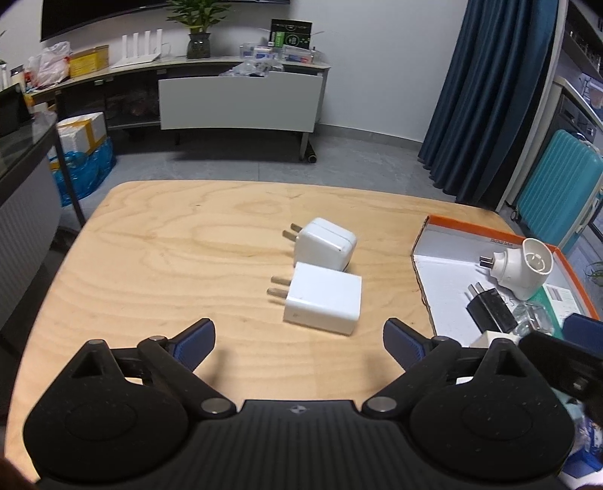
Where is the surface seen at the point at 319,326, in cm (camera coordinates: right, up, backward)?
(1.3, -4.8, -19.9)

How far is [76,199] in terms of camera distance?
499mm

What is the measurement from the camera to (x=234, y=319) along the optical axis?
0.20m

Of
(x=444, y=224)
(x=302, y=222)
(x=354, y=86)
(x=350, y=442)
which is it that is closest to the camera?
(x=350, y=442)

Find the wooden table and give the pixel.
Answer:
[151, 264]

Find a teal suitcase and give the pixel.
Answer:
(554, 189)

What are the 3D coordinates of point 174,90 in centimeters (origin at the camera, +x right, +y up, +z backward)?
(-44.9, 60.2, -80.9)

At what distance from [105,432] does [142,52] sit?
60.99 inches

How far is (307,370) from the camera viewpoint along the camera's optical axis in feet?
0.58

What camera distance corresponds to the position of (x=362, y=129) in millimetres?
1513

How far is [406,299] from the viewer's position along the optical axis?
0.770ft

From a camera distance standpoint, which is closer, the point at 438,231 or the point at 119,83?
the point at 438,231

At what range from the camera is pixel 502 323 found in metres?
0.20

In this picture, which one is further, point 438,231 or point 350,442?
point 438,231

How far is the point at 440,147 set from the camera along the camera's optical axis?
1.28 meters

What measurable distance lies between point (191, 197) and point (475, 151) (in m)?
1.29

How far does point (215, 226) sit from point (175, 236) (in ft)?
0.13

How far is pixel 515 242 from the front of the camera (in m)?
0.26

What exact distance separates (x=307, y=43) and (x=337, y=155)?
59.4 centimetres
